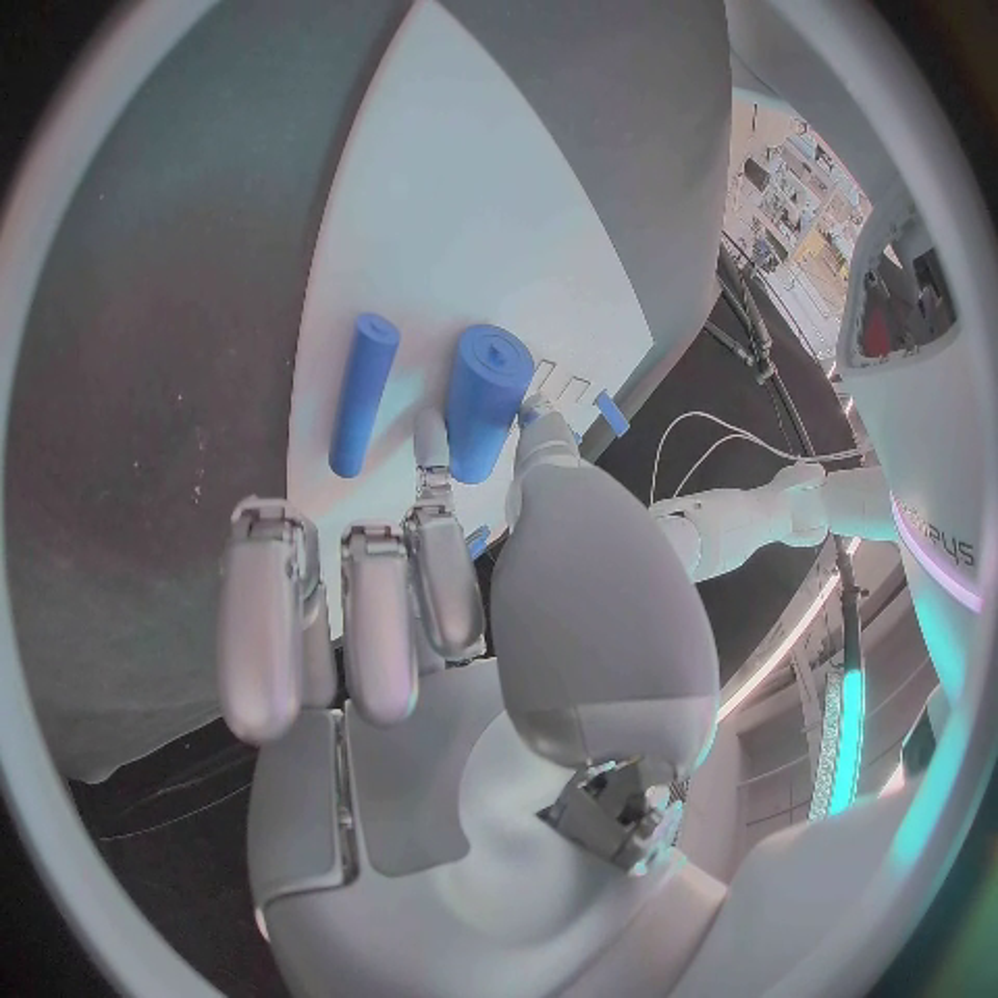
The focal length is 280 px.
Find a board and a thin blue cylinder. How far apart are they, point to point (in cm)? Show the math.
Board: at (479, 188), depth ~ 6.7 cm
Thin blue cylinder: at (362, 394), depth ~ 7.9 cm
Offset in the image plane ~ 6.3 cm
Depth offset = 7.9 - 6.7 = 1.2 cm
Straight-line distance = sqrt(offset in the image plane**2 + depth offset**2) = sqrt(6.3**2 + 1.2**2) = 6.4 cm
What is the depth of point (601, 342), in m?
0.21
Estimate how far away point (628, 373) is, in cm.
33.1
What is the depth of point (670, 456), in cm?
65.9
